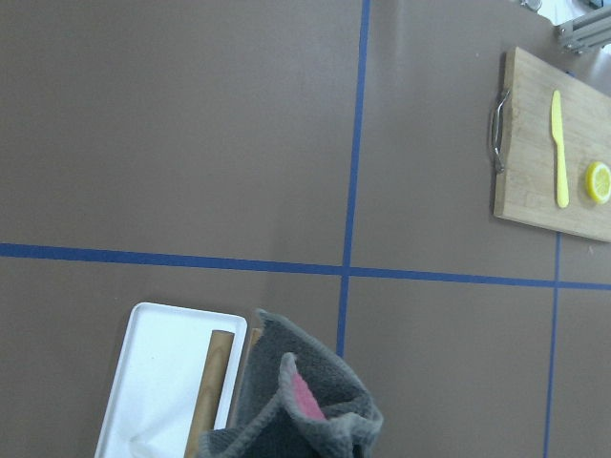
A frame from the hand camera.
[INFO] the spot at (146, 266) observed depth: 15.2 in.
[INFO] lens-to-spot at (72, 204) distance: 14.1 in.
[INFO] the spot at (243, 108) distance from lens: 17.0 in.
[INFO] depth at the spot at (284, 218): 17.9 in.
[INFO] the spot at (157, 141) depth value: 15.4 in.
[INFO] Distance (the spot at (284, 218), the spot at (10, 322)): 9.8 in.
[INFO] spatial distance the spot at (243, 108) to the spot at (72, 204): 7.0 in.
